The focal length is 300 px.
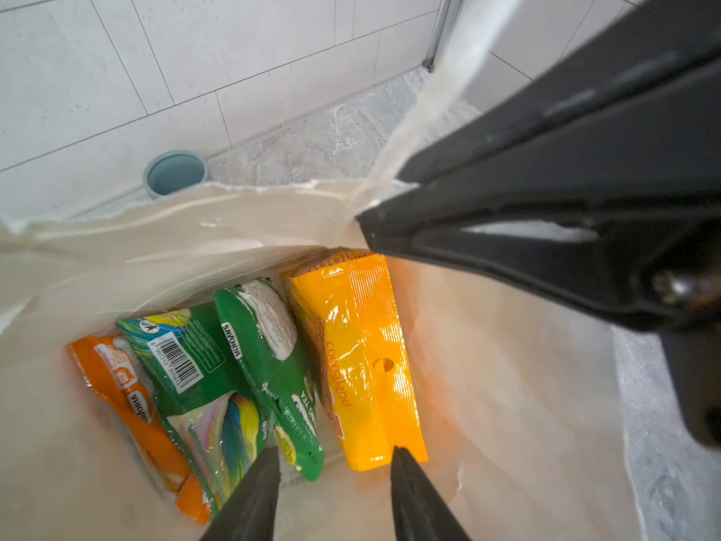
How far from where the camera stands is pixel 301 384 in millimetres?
204

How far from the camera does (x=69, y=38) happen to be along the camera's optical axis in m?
0.313

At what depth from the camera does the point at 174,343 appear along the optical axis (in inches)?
7.43

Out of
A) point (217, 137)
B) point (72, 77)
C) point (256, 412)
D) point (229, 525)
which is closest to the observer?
point (229, 525)

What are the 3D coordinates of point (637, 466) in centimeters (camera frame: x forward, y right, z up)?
(33.1, 28.6, -19.0)

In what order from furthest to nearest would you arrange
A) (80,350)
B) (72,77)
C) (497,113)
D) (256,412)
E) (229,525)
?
(72,77), (256,412), (80,350), (497,113), (229,525)

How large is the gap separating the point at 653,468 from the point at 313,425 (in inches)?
14.60

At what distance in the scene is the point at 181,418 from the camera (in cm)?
17.6

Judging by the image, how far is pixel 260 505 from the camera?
0.064 meters

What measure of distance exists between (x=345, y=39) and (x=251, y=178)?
0.937 feet

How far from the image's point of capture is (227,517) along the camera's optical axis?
0.060m

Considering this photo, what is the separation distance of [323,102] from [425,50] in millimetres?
264

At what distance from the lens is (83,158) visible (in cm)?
38.5

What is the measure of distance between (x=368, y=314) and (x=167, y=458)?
0.496ft

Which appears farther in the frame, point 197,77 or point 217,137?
point 217,137

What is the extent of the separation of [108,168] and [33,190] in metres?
0.089

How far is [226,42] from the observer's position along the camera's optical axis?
1.375 feet

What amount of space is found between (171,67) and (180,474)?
0.447 meters

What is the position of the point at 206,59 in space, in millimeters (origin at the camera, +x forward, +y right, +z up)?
(414, -212, 269)

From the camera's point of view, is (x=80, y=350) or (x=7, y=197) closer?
(x=80, y=350)

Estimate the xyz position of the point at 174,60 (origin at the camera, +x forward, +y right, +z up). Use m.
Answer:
(0.388, -0.243, 0.254)

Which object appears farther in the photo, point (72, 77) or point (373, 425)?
point (72, 77)

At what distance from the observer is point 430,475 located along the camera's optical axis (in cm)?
21.2
